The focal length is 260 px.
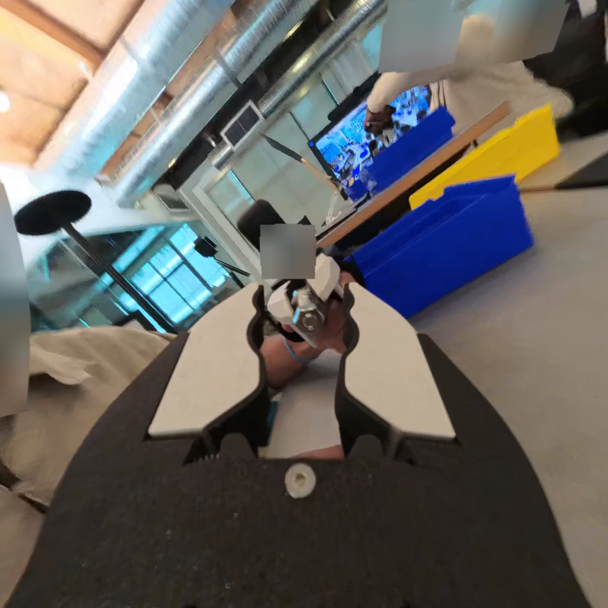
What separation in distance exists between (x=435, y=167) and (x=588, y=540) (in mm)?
798

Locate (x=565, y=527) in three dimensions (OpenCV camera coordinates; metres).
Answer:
(0.141, 0.121, 0.138)

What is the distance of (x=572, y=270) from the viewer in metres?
0.274

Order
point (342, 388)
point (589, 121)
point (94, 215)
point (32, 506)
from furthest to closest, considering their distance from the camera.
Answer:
point (94, 215) > point (589, 121) > point (32, 506) > point (342, 388)

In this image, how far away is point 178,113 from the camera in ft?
9.362

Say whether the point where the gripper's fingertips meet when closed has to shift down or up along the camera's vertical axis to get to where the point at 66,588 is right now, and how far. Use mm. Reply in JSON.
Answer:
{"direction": "down", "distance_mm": 51}

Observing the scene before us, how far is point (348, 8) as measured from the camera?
11.096 ft

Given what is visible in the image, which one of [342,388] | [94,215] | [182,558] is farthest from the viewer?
[94,215]

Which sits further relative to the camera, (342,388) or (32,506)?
(32,506)

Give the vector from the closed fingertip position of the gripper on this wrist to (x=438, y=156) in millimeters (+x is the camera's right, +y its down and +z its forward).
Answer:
(368, -393, 553)

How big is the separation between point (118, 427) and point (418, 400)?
0.251ft

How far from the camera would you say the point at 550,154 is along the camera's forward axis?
1.787 ft

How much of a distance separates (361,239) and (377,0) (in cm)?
460.4

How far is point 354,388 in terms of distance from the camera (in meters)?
0.072

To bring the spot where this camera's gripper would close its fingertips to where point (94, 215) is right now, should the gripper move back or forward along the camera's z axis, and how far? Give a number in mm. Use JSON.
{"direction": "forward", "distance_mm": 2843}

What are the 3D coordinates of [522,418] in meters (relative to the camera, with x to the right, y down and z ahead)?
(0.165, 0.086, 0.192)

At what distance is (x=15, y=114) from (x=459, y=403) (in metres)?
4.033

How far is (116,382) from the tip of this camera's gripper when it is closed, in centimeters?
36.3

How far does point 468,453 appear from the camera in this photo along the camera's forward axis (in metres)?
0.058

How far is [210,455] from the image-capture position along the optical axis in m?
0.065

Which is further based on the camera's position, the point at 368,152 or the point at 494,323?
the point at 368,152

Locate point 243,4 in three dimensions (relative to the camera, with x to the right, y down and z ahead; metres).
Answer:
(-0.675, -3.330, 2.840)

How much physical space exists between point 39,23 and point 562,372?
136.26 inches

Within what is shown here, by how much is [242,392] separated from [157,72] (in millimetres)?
3242

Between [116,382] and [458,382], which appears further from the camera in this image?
[116,382]

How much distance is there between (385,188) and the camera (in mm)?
873

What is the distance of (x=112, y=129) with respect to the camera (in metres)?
2.431
